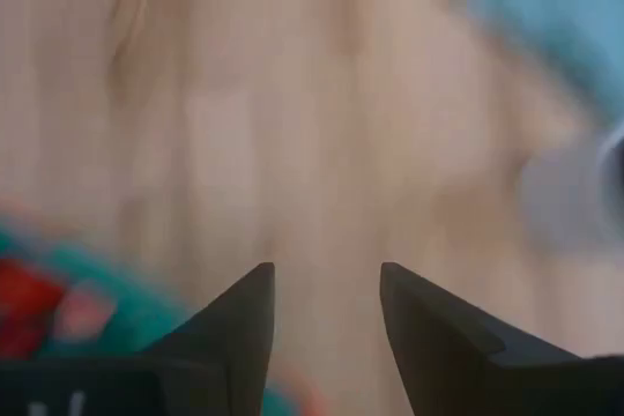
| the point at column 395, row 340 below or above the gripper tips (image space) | below |
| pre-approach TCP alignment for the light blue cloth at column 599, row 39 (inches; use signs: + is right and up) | 10.6, 3.3 |
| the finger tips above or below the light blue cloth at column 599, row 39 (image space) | below |
